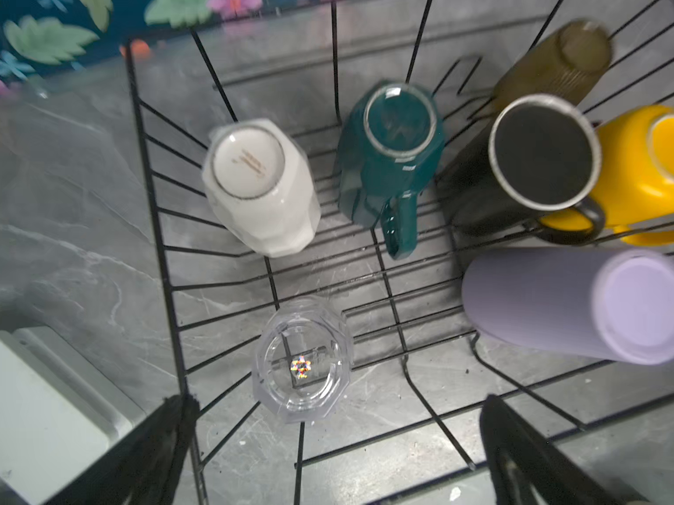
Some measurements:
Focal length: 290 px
**Question:** To stop the black mug at (x=524, y=171) from being pushed sideways into the dark green mug at (x=392, y=133), which side of the black mug at (x=524, y=171) should a stopper go on, left or right, as the camera sees it?
**Answer:** left

**Question:** Going left to right through the image, is the dark green mug at (x=392, y=133) the first of the dark green mug at (x=392, y=133) and the yellow mug at (x=658, y=164) you would count?
**Answer:** yes

**Question:** Suppose a coordinate system puts the yellow mug at (x=658, y=164) at a lower x than the cream mug at (x=254, y=173). Toward which image side, left or right, does x increase?
**Answer:** left

**Question:** Which way, leftward or rightward in the camera's view, must the cream mug at (x=254, y=173) be slid to knock into the black mug at (x=524, y=171)?
**Answer:** rightward

